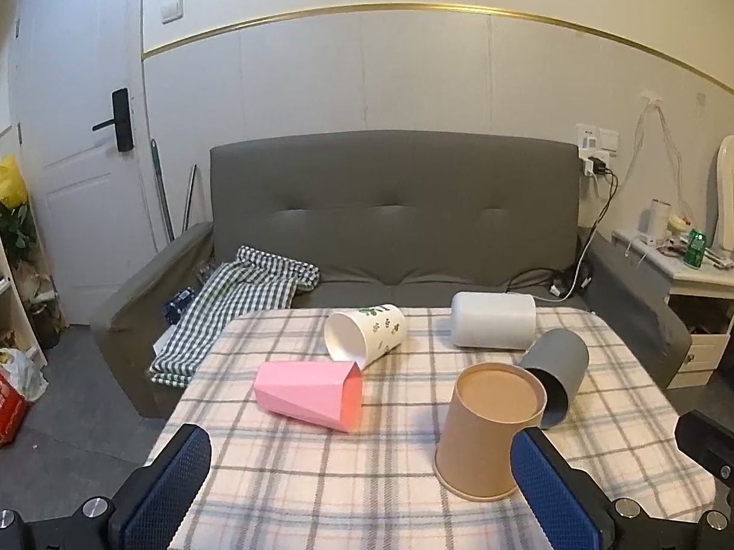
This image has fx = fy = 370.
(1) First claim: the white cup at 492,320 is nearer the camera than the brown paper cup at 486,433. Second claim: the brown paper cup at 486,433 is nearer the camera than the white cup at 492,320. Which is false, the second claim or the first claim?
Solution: the first claim
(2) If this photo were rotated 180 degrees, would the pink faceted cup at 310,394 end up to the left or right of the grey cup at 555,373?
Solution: right
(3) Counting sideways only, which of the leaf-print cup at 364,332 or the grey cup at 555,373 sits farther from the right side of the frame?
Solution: the leaf-print cup
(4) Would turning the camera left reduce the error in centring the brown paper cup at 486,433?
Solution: no
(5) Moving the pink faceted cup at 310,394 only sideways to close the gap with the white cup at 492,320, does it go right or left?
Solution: right
